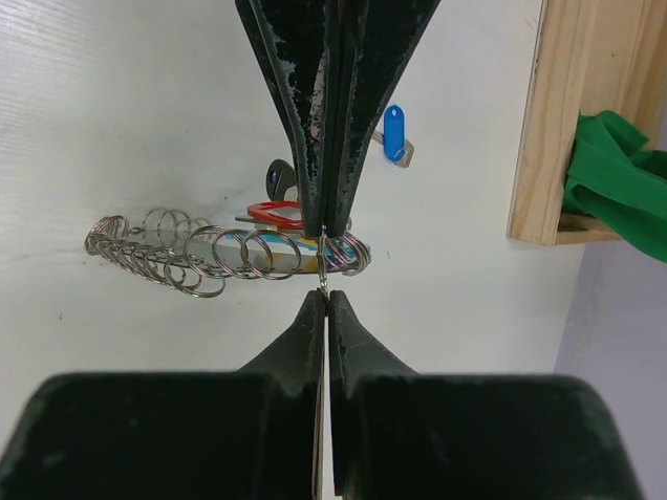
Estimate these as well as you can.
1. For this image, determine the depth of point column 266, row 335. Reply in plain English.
Roughly 0.338 metres from the viewpoint.
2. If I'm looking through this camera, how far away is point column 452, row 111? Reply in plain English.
The camera is 0.402 metres from point column 452, row 111.
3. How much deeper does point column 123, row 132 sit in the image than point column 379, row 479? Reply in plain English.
The gap is 0.221 metres.
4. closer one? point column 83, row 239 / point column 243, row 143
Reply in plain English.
Point column 83, row 239 is closer.
